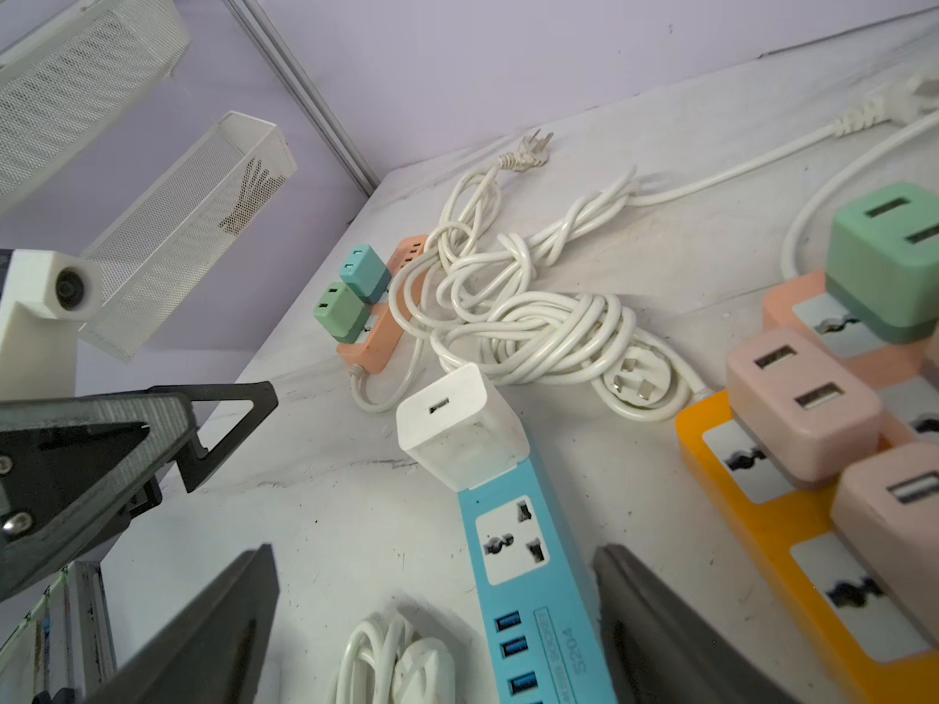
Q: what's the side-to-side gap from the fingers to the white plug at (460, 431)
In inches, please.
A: 0.6 inches to the right.
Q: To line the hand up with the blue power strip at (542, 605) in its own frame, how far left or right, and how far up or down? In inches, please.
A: You'd move 2.0 inches to the right and 3.7 inches down.
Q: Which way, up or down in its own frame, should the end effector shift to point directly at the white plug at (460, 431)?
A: To aim directly at the white plug at (460, 431), the end effector must shift, in its own frame, down.
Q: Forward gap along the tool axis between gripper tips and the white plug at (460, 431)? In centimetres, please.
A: About 9.9 centimetres, forward only.
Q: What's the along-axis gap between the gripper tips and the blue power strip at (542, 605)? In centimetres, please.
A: 5.0 centimetres ahead.
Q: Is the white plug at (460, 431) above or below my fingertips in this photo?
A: The white plug at (460, 431) appears above the fingertips in the photo.
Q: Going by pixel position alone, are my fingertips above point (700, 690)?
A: Yes.
